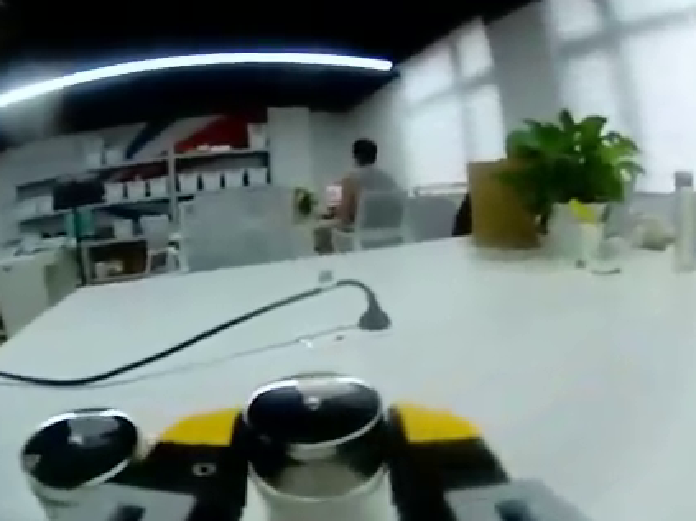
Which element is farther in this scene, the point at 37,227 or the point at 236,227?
the point at 37,227

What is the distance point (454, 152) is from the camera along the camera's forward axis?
341.4 cm

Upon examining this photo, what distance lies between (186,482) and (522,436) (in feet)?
0.679

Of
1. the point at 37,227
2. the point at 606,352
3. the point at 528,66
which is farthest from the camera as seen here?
the point at 37,227

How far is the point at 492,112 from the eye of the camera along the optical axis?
9.182ft

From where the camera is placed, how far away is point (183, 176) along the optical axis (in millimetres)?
4387

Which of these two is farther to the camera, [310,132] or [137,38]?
[310,132]

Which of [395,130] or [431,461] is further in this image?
[395,130]

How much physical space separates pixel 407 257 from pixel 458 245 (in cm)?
25.6

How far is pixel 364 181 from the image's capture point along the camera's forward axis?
8.871ft

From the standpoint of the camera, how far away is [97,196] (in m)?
2.872

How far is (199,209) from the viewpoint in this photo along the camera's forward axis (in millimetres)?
1363

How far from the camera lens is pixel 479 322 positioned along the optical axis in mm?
395

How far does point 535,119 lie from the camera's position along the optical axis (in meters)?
2.369

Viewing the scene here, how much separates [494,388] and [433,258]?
0.619m

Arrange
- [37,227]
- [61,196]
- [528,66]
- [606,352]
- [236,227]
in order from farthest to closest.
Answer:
[37,227] > [61,196] > [528,66] > [236,227] > [606,352]

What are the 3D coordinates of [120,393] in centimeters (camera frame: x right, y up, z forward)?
(-20.7, -12.5, 24.9)

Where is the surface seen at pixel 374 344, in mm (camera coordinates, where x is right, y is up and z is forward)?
(29, -90, 363)

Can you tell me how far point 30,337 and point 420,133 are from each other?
416.3 cm

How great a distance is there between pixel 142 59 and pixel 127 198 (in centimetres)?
221.7

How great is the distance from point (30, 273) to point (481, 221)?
11.536 feet

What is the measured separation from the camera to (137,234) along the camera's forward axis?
166.29 inches

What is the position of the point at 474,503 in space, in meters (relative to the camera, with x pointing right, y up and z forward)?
(0.027, -0.049, 0.054)
